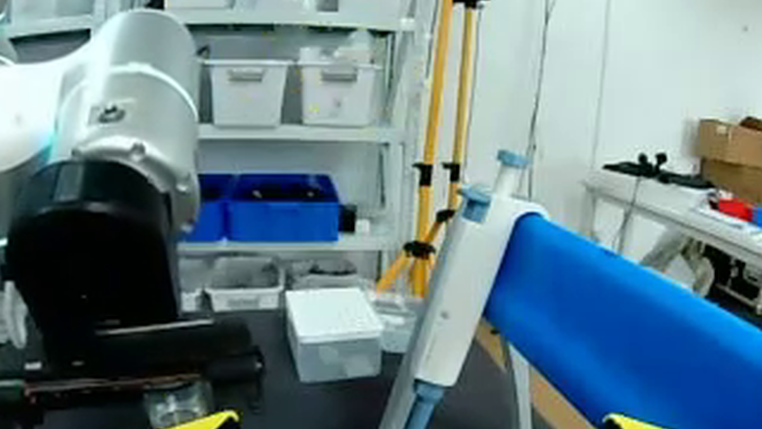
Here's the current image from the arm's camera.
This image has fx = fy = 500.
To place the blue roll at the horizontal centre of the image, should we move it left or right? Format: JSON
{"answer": "left"}
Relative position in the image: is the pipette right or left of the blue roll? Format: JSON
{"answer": "left"}
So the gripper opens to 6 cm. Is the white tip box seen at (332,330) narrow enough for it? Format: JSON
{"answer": false}
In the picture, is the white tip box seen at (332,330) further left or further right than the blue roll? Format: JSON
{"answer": "left"}
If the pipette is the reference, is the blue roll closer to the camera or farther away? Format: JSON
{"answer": "closer"}
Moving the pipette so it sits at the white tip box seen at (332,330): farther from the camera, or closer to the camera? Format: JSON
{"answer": "farther"}
